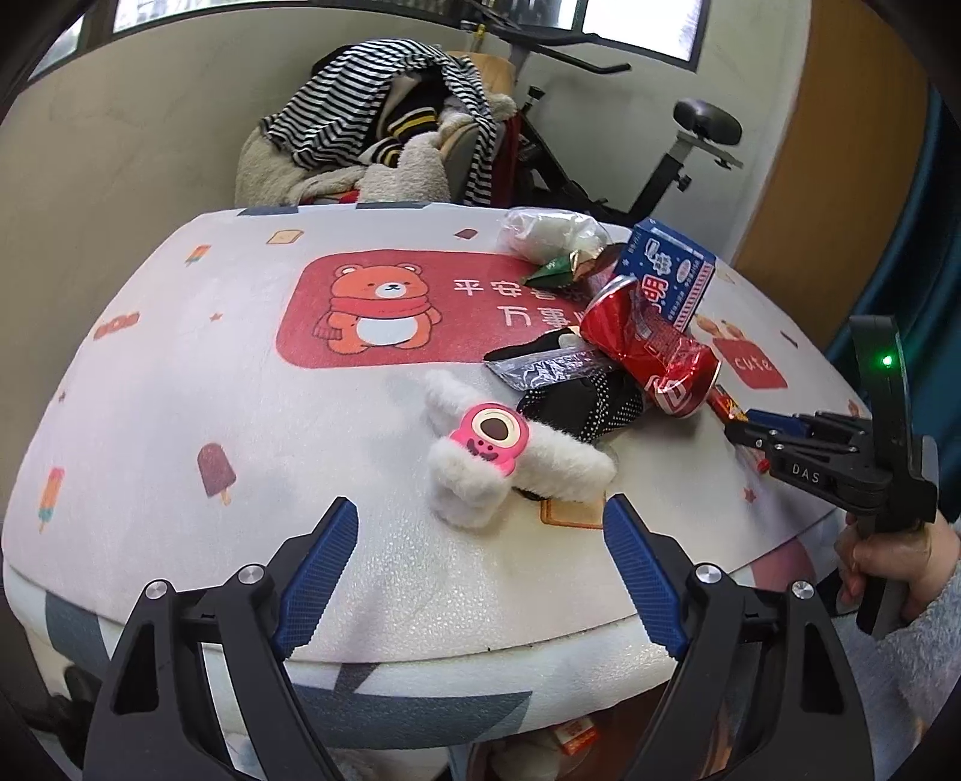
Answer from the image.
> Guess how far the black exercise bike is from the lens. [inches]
Roughly 41.1 in.
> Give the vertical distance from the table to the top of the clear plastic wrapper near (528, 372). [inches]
Its top is 1.5 in up.
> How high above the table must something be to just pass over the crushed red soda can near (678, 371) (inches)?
Its top is 2.7 in up.
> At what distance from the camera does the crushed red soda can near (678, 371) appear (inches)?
Maybe 8.4 in.
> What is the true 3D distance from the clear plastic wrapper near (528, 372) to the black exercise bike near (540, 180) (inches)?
43.6 in or so.
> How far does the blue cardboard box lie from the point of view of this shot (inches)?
Roughly 10.4 in from the viewpoint.
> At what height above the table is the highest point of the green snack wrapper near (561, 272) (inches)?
Its top is 2.4 in up.
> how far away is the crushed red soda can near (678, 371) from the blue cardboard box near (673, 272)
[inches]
About 4.2 in.
